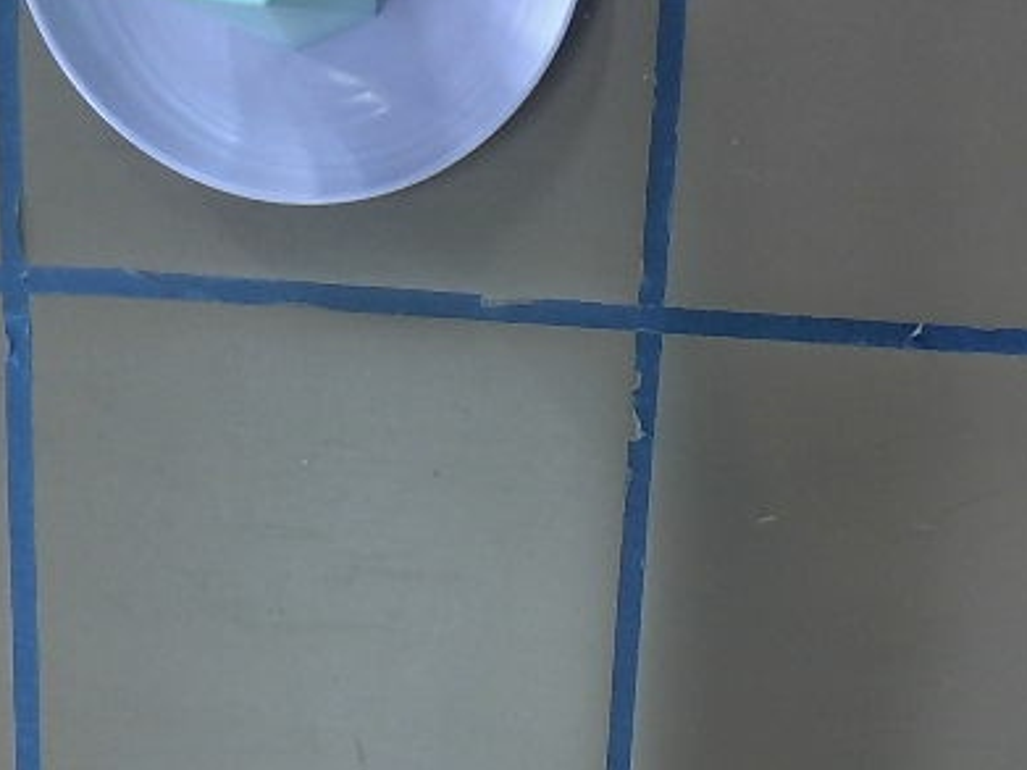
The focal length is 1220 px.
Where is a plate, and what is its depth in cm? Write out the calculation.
Position in the image: (355, 116)
Edge pixels: (64, 69), (545, 69)
Span in the image = 545 - 64 = 481 px
Physical span ≈ 16.7 cm
Distance = focal length * physical span / span in the image = 1220 * 16.7 / 481 = 42.4 cm
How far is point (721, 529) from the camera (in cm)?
48.2
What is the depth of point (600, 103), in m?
0.449
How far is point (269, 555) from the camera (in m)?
0.485
